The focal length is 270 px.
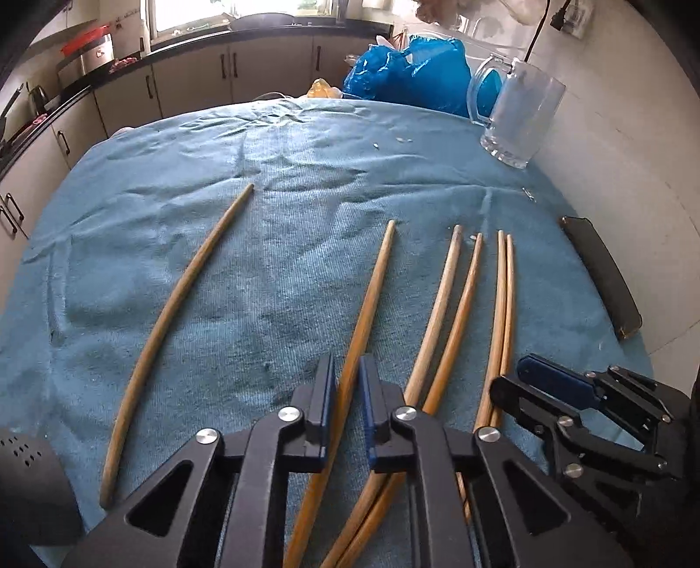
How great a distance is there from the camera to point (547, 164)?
0.38 metres

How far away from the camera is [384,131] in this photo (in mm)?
268

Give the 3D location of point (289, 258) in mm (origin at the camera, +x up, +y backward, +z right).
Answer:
(21, -159, -35)

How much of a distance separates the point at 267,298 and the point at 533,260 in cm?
21.5

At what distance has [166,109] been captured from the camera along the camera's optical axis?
0.83m

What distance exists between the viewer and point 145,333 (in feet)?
0.40

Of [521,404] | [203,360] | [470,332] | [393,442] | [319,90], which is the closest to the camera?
[393,442]

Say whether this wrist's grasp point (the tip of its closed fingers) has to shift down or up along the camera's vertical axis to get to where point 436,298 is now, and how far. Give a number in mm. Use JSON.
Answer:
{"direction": "up", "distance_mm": 31}

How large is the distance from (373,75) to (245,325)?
610 mm

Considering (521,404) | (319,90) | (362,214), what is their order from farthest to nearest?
(319,90) → (362,214) → (521,404)

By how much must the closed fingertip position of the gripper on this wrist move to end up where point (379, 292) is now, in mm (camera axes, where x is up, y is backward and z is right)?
(35, -22, 18)

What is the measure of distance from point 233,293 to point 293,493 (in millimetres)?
109

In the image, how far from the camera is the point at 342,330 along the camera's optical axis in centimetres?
14.0

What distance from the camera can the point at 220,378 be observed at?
4.62 inches

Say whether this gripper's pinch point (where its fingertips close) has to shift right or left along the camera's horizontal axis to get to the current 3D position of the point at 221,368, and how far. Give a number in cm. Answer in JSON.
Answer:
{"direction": "left", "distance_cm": 6.3}

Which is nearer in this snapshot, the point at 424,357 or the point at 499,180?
the point at 424,357

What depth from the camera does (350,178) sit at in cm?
20.7

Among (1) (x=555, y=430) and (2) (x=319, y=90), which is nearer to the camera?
(1) (x=555, y=430)

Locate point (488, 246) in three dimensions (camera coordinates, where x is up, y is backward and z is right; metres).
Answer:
(0.037, -0.191, 0.112)

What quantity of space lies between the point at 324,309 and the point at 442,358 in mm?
69

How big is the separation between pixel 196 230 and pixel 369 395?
15.5cm

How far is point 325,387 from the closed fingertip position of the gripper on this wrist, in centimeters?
3.6

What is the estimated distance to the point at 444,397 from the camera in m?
0.13

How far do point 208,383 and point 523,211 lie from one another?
1.009 feet

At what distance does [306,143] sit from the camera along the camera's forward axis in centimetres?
23.1

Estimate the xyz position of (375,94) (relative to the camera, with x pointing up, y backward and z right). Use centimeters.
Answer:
(45.3, -49.0, 6.4)

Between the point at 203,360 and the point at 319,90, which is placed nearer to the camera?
the point at 203,360
